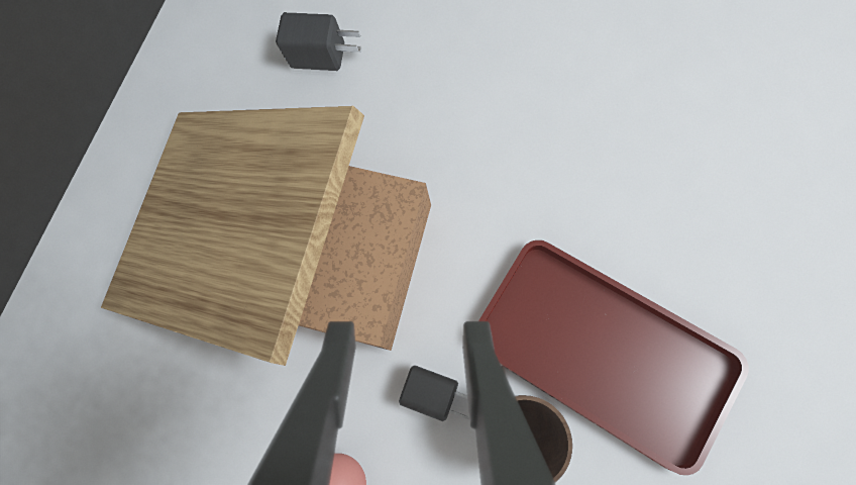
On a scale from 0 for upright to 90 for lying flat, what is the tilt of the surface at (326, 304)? 90°
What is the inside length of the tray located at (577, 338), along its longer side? 15.8 cm
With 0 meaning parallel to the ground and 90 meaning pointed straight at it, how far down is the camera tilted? 75°
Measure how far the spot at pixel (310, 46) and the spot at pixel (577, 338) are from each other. 29.6 cm
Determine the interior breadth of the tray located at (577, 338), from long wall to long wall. 8.2 cm
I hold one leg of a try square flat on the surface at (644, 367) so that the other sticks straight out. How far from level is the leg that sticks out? 90°
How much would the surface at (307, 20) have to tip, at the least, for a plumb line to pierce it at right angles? 1°
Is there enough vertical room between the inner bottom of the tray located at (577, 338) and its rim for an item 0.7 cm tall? Yes
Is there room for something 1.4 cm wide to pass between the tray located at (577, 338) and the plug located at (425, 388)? Yes
